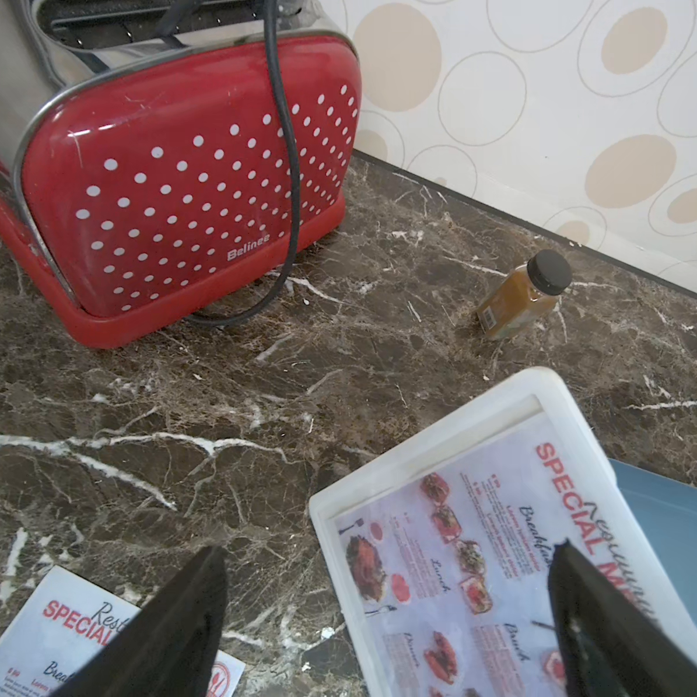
left or right of the gripper, the menu at pixel (474, 560)?
right
If we only count the gripper's forward direction, how far is the menu at pixel (474, 560) from the fingertips? [cm]
around 7.2 cm
